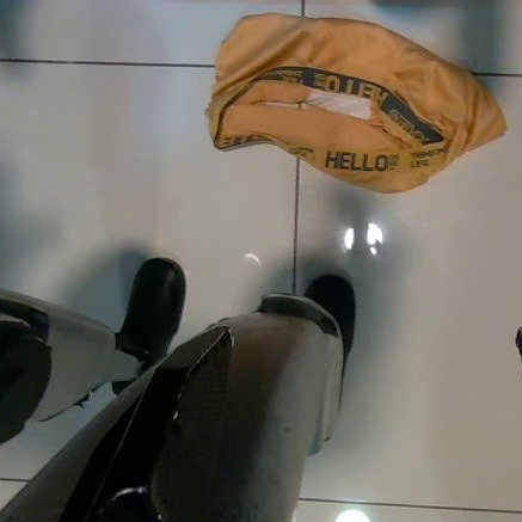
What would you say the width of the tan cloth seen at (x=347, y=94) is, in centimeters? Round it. 18 centimeters.
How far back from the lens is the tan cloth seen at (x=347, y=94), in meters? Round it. 0.58 meters.
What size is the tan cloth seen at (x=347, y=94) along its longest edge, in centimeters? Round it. 35 centimeters.
